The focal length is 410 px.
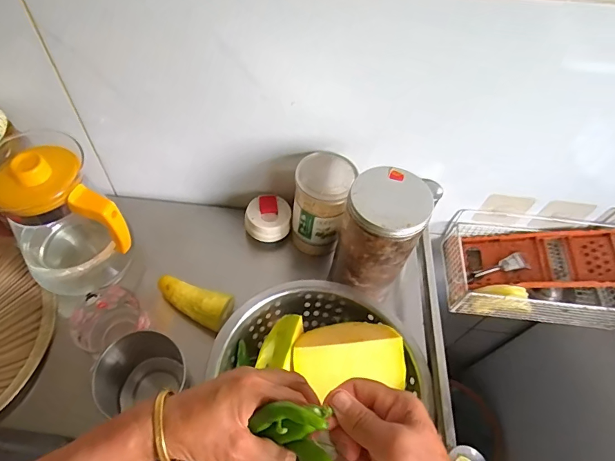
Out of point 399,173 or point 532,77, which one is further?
point 532,77

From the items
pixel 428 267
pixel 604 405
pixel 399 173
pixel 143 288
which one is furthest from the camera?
pixel 604 405

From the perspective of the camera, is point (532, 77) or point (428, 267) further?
point (532, 77)

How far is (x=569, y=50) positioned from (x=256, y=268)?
1.05m

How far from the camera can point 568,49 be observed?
3.782 feet

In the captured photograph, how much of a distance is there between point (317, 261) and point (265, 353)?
0.750 ft

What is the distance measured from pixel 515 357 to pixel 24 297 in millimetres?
1110

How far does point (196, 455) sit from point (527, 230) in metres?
0.64

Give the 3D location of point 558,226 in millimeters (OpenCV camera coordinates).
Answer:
(399, -6, 699)

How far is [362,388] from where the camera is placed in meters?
0.32

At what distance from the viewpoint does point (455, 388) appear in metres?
1.26

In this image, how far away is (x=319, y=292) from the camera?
0.57 metres

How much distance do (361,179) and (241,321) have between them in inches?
9.40

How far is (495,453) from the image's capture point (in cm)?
109.5

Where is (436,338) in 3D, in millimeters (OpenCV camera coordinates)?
(154, 131, 513)

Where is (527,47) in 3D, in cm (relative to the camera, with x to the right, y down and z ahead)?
(59.7, -50.1, 118.5)

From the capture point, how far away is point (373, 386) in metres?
0.32

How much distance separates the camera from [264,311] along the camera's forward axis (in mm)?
555

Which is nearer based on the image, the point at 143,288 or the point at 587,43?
the point at 143,288

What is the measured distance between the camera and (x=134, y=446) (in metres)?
0.28

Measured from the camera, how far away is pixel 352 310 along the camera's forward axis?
0.57 m

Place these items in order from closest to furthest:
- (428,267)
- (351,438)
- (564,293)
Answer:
(351,438) < (428,267) < (564,293)
